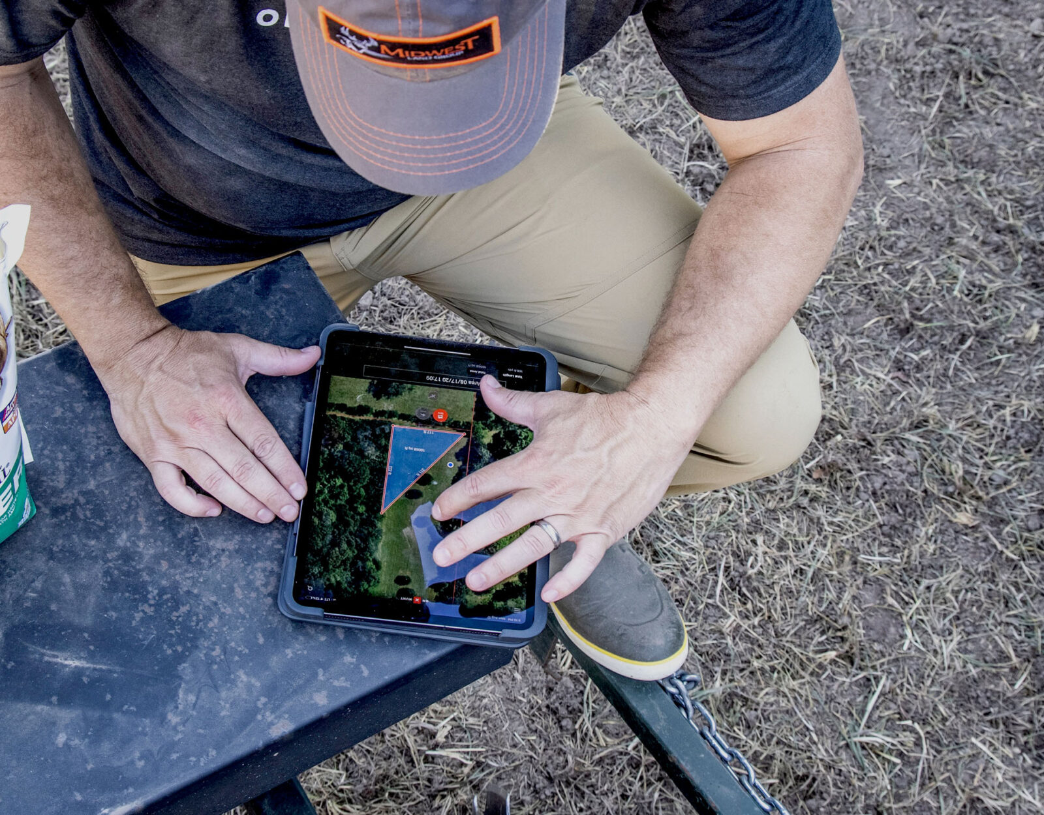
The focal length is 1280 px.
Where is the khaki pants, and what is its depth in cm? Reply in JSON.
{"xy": [567, 280], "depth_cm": 114.5}
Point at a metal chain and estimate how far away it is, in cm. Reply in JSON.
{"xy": [718, 740], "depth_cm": 106.9}
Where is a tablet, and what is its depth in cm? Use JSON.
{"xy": [398, 481], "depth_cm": 96.7}
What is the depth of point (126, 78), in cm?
100.3
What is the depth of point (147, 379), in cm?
96.2
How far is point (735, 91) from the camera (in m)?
1.040
